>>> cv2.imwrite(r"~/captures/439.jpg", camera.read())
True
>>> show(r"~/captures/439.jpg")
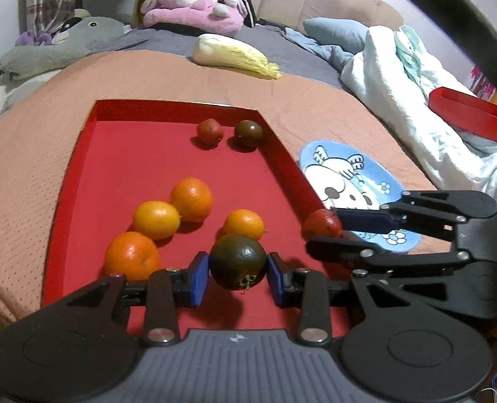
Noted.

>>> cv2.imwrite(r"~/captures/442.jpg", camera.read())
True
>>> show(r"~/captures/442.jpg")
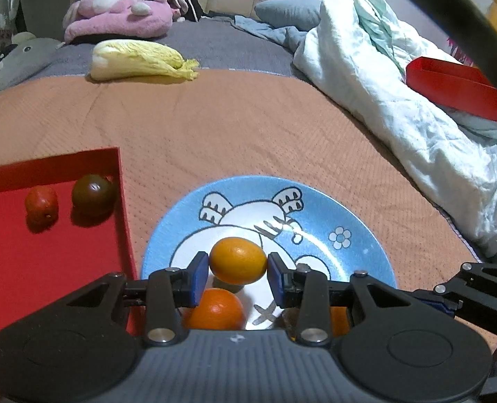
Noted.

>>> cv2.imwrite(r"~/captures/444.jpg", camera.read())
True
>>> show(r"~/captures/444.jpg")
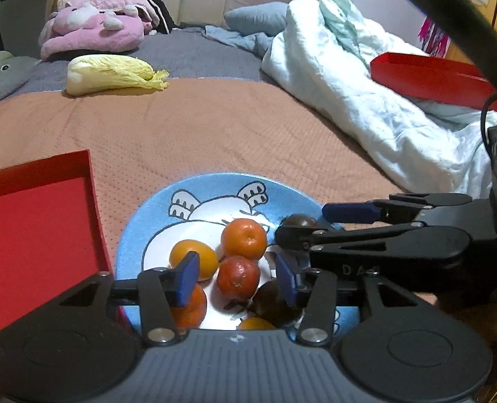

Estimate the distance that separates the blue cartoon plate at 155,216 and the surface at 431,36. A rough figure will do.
Close to 258 centimetres.
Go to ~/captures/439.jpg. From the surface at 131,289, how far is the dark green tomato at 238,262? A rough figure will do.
Close to 6 centimetres.
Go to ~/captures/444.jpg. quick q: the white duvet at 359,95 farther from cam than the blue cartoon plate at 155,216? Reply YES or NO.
YES
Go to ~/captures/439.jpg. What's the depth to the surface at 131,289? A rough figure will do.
9 centimetres.
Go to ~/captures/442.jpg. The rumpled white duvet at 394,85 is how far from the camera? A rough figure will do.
The rumpled white duvet at 394,85 sits about 40 centimetres away.
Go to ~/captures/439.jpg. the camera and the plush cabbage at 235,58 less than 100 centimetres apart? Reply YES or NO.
YES
